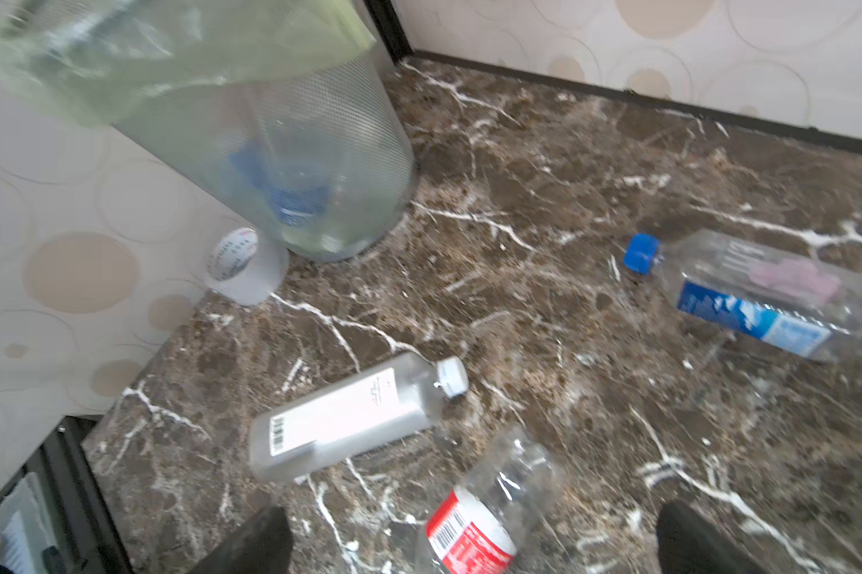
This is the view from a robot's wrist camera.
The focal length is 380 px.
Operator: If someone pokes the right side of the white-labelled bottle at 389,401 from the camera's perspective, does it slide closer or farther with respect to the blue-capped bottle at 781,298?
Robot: Farther.
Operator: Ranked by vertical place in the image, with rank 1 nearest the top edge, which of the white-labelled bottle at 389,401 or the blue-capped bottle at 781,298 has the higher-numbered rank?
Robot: The white-labelled bottle.
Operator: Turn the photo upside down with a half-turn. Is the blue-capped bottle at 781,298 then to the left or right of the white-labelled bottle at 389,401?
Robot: Left.
